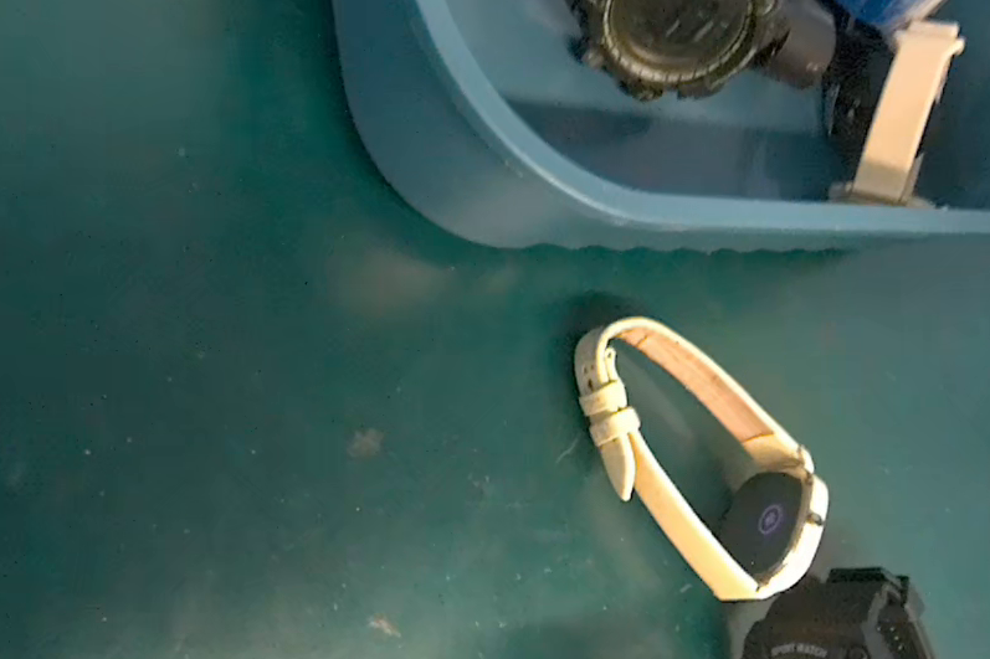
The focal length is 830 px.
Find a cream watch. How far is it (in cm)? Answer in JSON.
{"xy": [755, 557], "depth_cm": 22.0}
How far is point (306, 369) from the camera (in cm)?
18.7
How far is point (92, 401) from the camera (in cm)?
16.5
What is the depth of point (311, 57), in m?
0.197
